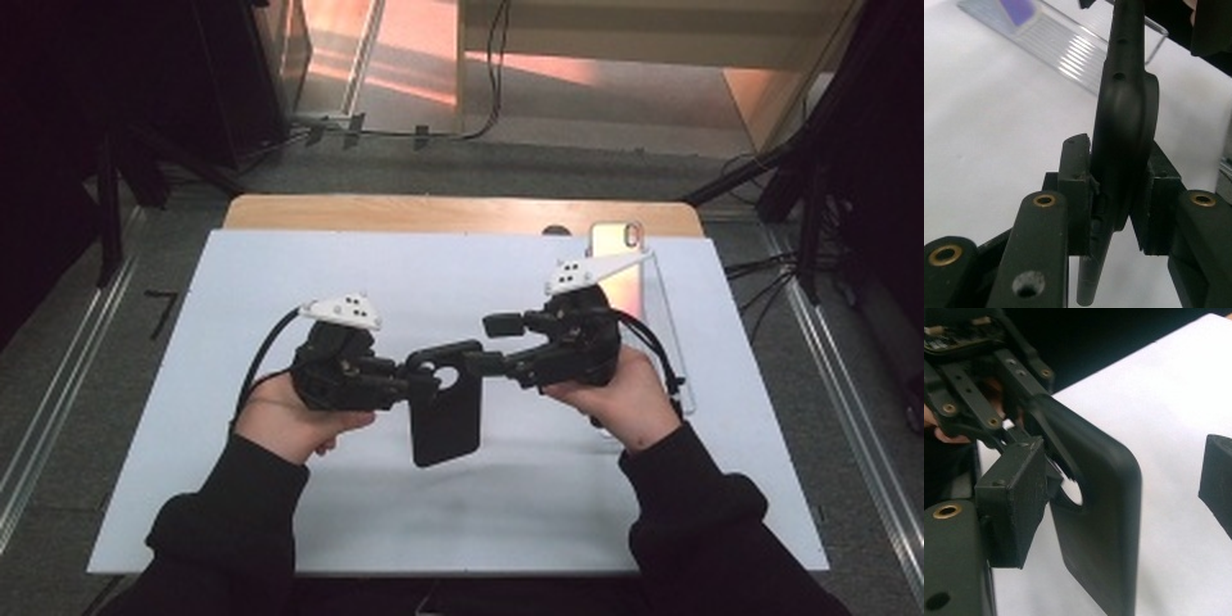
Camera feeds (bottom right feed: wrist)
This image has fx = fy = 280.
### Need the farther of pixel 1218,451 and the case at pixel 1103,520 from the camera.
case at pixel 1103,520

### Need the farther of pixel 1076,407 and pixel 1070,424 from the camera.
pixel 1076,407

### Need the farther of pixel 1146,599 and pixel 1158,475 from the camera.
pixel 1158,475

